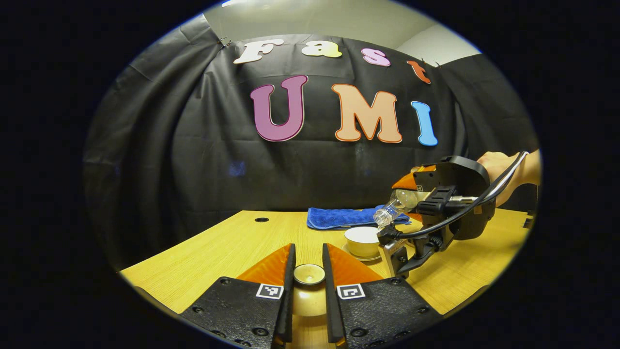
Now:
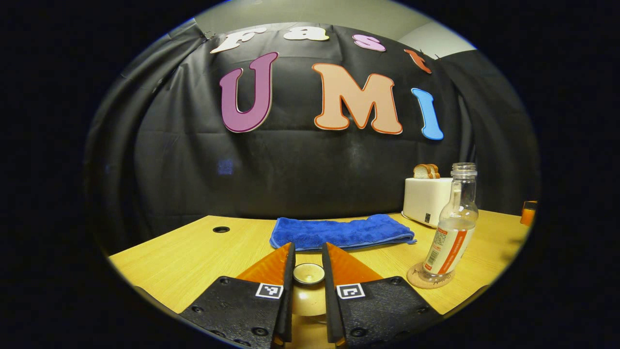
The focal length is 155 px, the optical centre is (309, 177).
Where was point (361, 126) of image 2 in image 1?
[370, 137]
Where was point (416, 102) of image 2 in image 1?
[415, 113]
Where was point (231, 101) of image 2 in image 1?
[265, 114]
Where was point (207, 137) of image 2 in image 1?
[243, 143]
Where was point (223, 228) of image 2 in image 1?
[262, 219]
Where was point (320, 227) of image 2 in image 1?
[341, 213]
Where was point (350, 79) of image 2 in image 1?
[362, 97]
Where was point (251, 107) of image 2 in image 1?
[285, 122]
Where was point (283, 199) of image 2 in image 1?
[309, 194]
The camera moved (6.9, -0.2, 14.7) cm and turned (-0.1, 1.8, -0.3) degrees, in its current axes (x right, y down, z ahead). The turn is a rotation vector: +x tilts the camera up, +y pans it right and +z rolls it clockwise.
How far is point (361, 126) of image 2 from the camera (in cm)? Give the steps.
In image 1: (370, 137)
Lens distortion: too large to triangulate
Depth ~ 46.2 cm
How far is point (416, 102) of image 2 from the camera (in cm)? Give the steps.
In image 1: (415, 113)
Lens distortion: too large to triangulate
Depth ~ 47.4 cm
